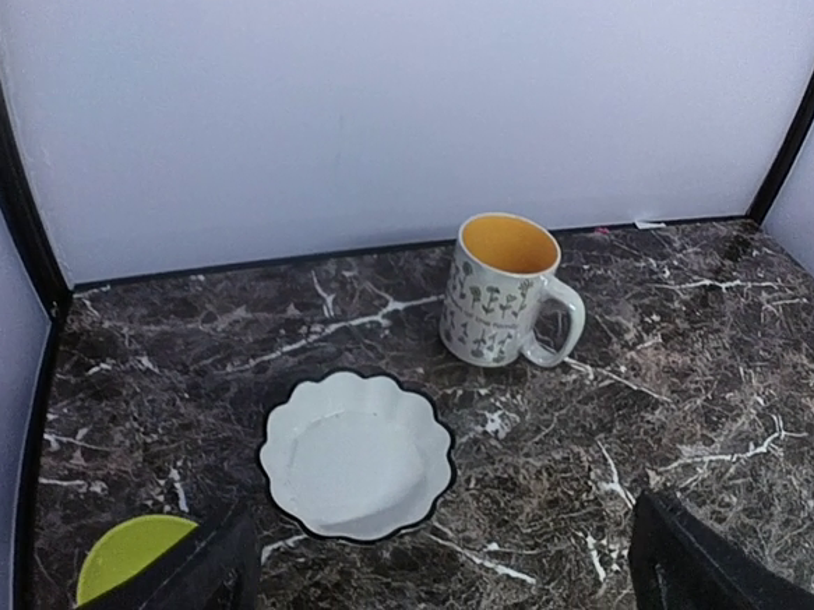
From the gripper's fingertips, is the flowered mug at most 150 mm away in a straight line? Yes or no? no
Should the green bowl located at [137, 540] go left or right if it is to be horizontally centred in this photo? right
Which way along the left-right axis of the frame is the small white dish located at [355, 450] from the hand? left
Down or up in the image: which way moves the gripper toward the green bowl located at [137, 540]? down
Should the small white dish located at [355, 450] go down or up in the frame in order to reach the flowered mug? up
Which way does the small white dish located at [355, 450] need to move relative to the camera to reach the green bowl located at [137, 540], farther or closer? closer
